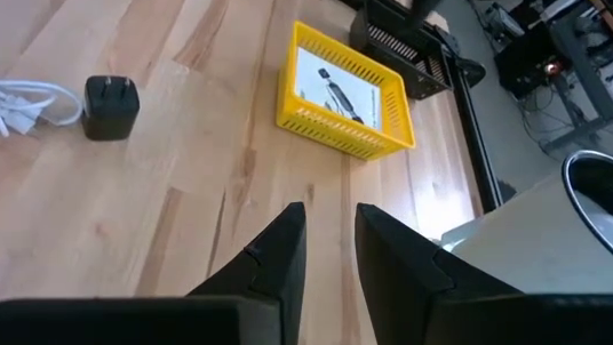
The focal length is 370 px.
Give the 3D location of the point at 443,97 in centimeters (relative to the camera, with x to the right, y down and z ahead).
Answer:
(22.6, -12.4, 61.3)

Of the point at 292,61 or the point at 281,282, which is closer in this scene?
the point at 281,282

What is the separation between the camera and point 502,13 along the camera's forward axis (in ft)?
11.785

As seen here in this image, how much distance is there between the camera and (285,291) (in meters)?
0.062

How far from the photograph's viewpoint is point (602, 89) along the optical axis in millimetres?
2742

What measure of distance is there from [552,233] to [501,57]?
12.143 ft

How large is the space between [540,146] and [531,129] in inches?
6.78

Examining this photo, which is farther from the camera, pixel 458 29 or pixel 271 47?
pixel 458 29

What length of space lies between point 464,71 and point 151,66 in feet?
1.802

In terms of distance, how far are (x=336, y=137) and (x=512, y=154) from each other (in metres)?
2.717

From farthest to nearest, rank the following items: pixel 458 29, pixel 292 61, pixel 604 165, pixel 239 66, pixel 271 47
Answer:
pixel 458 29 > pixel 271 47 > pixel 239 66 > pixel 292 61 > pixel 604 165

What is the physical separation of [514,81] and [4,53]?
3.658m

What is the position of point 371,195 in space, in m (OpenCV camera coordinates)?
(0.070, 0.025, 0.407)

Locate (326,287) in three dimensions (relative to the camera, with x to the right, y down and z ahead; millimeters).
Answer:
(17, 98, 322)

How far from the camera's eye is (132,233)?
258mm

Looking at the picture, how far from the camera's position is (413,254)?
2.90 inches

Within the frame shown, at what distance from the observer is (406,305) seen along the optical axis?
0.070 metres

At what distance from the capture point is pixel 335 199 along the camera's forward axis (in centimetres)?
37.6

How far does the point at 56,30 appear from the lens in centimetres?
29.5

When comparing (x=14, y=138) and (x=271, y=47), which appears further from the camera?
(x=271, y=47)

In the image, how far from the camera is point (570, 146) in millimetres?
3025

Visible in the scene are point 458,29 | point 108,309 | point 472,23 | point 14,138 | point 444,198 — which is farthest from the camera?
point 472,23

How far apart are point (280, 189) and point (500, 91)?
10.888 ft
